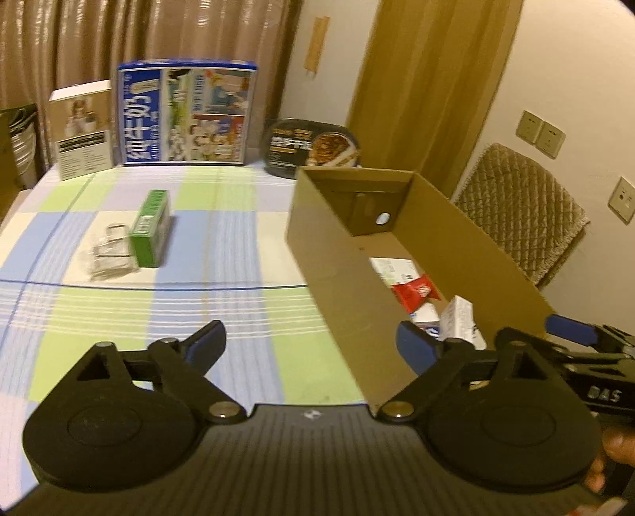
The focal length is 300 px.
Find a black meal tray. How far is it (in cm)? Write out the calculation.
Location: (312, 145)
Endpoints: (265, 145), (358, 156)
Size in pixels = √((358 − 265)² + (156 − 145)²) = 94 px
True size ≈ 19.4 cm
Distance = focal length × true size ÷ size in pixels = 300 × 19.4 ÷ 94 = 61.9 cm
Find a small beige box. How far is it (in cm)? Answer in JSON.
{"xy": [83, 127], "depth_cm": 40.9}
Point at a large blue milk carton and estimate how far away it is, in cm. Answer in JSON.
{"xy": [185, 111], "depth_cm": 49.0}
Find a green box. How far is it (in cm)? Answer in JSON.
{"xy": [151, 228], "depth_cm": 33.3}
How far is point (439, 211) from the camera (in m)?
0.419
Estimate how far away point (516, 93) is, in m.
0.660
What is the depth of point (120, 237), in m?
0.341
